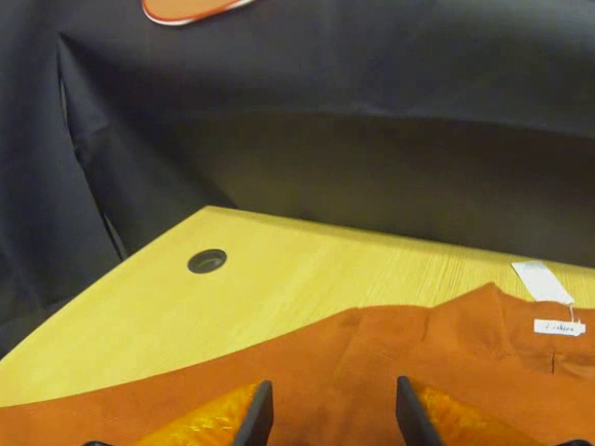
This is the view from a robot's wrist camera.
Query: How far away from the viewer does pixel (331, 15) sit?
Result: 0.262 metres
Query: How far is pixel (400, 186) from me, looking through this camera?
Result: 0.355 metres
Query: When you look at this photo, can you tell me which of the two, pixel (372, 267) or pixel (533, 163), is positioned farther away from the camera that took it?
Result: Pixel (372, 267)
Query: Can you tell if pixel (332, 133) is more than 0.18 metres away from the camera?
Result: Yes
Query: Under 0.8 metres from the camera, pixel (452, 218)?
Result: Yes
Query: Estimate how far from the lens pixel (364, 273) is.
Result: 0.349 metres
